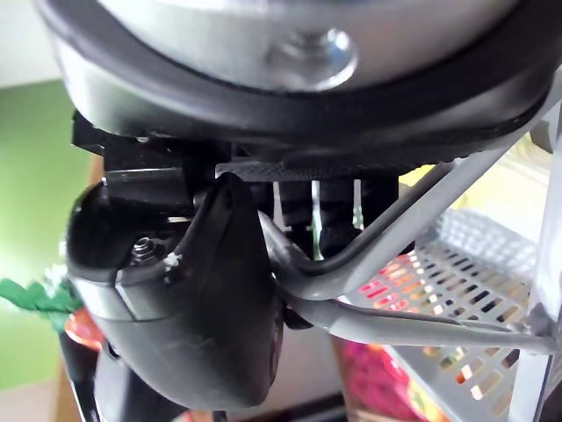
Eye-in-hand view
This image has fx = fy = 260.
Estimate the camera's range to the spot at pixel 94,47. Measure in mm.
~41 mm
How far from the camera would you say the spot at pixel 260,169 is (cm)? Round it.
~9 cm
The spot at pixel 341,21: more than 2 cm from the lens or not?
yes
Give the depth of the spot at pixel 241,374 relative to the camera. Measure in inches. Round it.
~3 in
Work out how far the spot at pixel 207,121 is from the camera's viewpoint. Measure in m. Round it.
~0.05 m
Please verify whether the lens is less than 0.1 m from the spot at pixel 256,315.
yes
